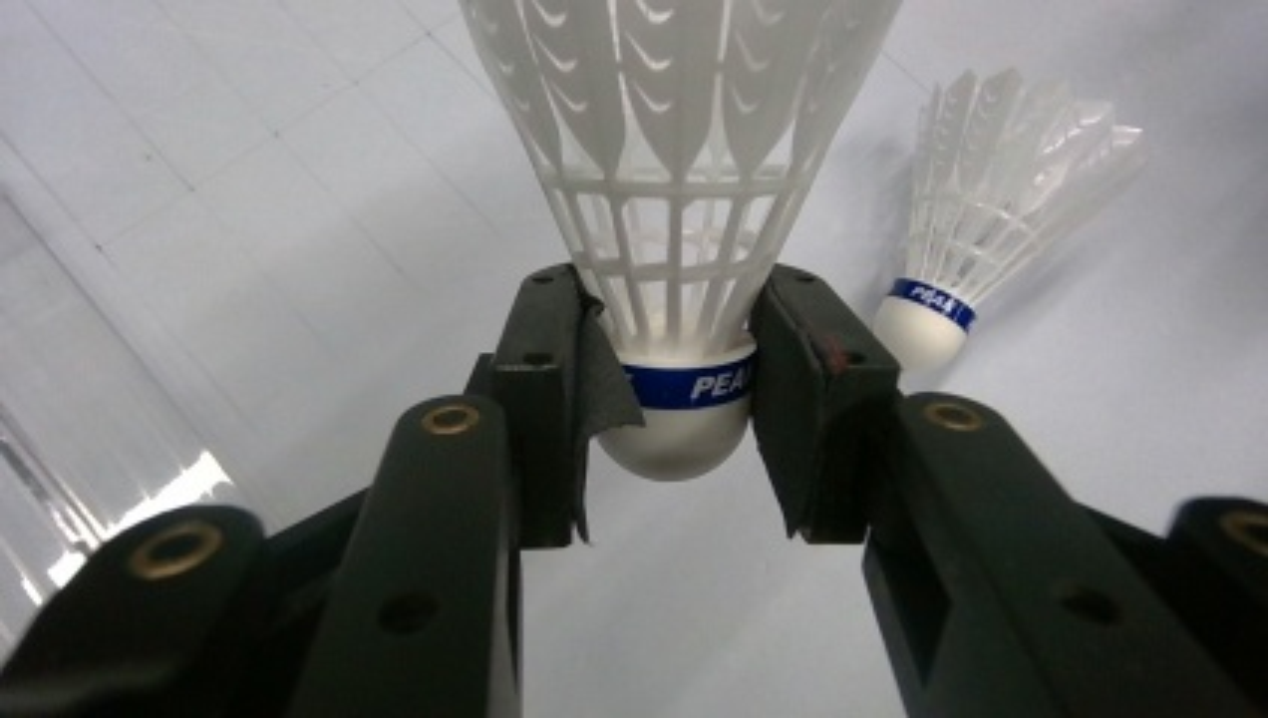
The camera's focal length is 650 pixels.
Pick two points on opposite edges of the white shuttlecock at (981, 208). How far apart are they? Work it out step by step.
Physical size ~ 4.6 cm
Opposite edges: (918, 145), (1032, 259)
Size in the image = sqrt((1032 - 918)**2 + (259 - 145)**2) = 161 px
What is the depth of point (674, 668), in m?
0.173
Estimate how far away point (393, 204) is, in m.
0.199
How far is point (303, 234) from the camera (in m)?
0.194
